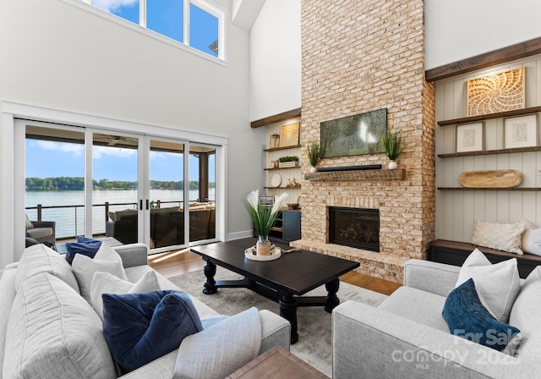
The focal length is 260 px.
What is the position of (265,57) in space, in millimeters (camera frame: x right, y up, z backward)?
(-120, 2859, -5711)

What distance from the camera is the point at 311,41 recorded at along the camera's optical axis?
4.72 m

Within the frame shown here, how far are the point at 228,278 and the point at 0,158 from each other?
3.25 meters

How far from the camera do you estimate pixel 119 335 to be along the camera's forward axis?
909 mm

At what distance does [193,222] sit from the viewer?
527 cm

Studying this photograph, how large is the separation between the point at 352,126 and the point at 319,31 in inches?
73.9

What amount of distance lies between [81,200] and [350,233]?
14.0 ft

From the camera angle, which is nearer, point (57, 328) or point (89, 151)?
point (57, 328)

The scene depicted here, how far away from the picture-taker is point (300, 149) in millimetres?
5488

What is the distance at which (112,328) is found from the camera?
0.91 m

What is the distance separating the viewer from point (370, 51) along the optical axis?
3938mm

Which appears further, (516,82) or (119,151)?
(119,151)

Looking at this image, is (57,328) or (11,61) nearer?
(57,328)

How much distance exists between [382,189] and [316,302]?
2.12 m

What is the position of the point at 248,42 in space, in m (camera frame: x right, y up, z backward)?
(-0.52, 3.38, -6.05)

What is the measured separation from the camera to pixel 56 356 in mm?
711

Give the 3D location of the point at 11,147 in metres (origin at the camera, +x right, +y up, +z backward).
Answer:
(-3.30, 0.53, -3.35)

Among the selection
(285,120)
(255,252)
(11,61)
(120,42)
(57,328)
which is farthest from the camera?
(285,120)

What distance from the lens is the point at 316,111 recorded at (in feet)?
15.3

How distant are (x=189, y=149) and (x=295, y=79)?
8.14 feet

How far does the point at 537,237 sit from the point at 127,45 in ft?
20.2

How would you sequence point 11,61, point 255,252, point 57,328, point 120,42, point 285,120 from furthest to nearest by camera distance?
1. point 285,120
2. point 120,42
3. point 11,61
4. point 255,252
5. point 57,328

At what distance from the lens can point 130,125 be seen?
4289 millimetres
